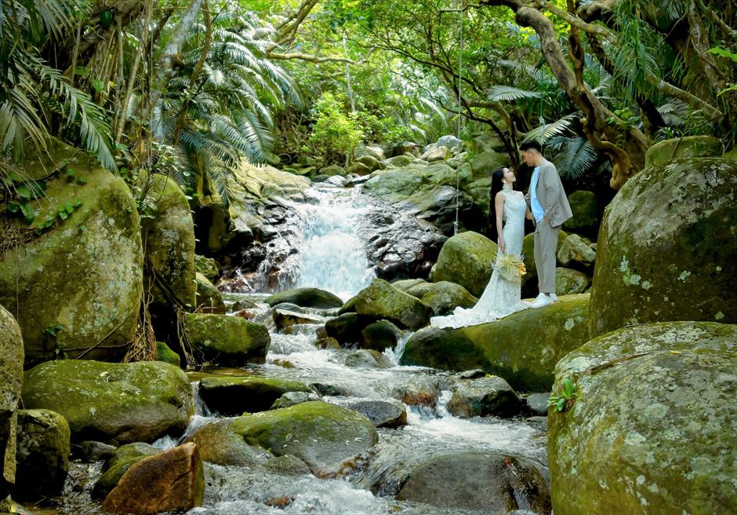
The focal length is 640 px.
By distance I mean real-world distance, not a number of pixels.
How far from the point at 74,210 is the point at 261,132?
545 inches

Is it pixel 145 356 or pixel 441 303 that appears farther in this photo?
pixel 441 303

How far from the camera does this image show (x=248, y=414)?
629 cm

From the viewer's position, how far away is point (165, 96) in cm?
1560

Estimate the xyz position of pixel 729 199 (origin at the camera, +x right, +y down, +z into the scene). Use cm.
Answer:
(258, -41, 460)

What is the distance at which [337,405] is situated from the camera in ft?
21.3

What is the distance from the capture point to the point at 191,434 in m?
6.12

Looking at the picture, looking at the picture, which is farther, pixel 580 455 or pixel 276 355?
pixel 276 355

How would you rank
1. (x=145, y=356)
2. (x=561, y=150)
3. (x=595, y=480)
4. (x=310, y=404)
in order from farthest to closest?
(x=561, y=150) → (x=145, y=356) → (x=310, y=404) → (x=595, y=480)

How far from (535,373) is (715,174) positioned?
13.5 ft

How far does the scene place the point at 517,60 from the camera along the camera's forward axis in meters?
17.8

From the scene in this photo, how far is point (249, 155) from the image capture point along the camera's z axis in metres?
19.2

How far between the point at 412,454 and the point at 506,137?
13850 millimetres

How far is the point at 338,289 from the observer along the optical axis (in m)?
17.6

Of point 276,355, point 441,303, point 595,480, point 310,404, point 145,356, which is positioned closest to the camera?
point 595,480

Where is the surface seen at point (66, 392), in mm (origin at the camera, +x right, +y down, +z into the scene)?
(-2668, 1194, 5688)

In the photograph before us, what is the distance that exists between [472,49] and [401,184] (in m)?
6.37

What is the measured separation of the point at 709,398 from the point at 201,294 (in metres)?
9.62

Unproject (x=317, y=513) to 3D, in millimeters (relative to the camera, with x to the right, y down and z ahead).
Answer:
(-366, 1849, 4668)

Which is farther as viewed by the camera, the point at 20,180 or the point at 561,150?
the point at 561,150

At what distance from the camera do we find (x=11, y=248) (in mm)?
6387

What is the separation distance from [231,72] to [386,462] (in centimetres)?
1573

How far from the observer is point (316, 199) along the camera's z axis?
21094 millimetres
